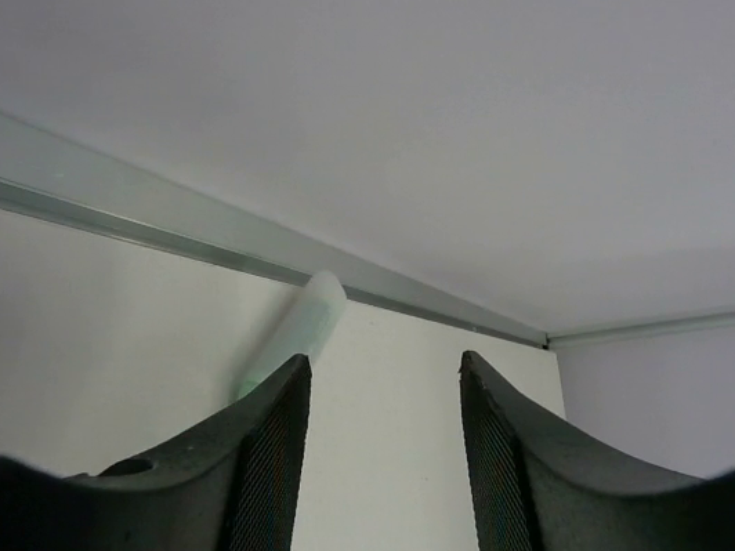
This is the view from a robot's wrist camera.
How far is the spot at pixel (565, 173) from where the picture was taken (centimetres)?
24.6 cm.
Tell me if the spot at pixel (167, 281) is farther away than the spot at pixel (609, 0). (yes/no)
Yes.
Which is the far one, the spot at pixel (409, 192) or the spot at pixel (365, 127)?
The spot at pixel (409, 192).
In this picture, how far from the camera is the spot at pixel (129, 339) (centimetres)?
16.6 cm.
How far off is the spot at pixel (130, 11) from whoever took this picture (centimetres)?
13.0 cm.
